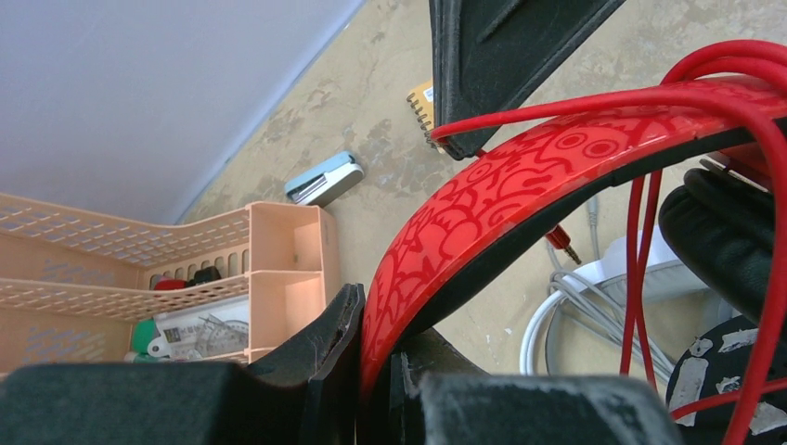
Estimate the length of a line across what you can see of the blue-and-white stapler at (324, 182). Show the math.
Real size ~ 4.8 cm
Edge pixels: (315, 167), (334, 199)
Size in the image = sqrt((334 - 315)**2 + (199 - 167)**2) = 37 px
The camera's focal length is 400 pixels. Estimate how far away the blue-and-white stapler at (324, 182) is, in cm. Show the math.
Distance = focal length * real size / size in the image = 400 * 4.8 / 37 = 51.9 cm
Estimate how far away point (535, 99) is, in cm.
47.5
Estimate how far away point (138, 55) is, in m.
0.476
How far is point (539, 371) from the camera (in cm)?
38.1
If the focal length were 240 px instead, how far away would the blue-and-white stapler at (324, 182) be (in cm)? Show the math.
Distance = focal length * real size / size in the image = 240 * 4.8 / 37 = 31.1 cm
